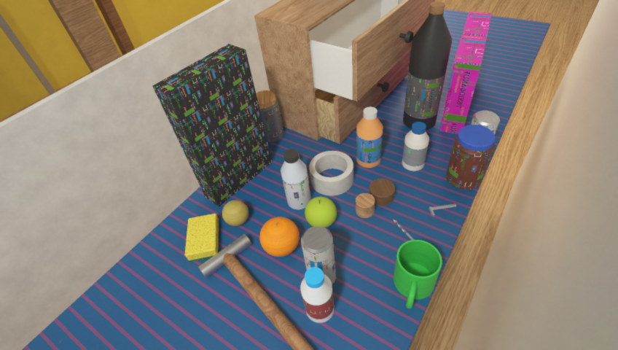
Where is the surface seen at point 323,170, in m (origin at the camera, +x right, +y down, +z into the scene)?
(0.035, -0.012, 0.876)

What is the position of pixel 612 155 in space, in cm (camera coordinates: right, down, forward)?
(30.1, -1.9, 34.9)

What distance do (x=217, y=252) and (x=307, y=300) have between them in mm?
252

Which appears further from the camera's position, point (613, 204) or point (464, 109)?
point (464, 109)

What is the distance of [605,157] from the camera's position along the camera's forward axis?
1.208 feet

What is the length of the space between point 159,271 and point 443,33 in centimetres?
79.1

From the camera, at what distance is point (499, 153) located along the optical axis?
194.2 centimetres

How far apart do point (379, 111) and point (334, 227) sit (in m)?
0.427

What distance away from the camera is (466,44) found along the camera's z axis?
2.782 feet

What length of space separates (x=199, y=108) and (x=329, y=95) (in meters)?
0.512

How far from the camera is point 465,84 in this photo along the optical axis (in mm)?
822

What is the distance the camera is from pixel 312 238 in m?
0.583

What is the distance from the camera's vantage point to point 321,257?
1.900 feet

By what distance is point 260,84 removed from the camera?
1446mm

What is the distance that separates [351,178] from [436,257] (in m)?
0.276

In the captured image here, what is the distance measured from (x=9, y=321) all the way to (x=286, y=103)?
927 millimetres

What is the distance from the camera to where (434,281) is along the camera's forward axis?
60.2 centimetres

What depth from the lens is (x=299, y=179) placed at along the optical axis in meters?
0.734

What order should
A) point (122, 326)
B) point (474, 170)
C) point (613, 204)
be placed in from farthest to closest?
point (474, 170), point (122, 326), point (613, 204)

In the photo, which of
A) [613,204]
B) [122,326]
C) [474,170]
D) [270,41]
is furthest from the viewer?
[270,41]

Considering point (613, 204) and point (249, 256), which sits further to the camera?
point (249, 256)

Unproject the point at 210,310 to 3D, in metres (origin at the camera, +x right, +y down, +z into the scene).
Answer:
(-0.184, 0.253, 0.654)

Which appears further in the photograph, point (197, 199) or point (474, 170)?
point (197, 199)
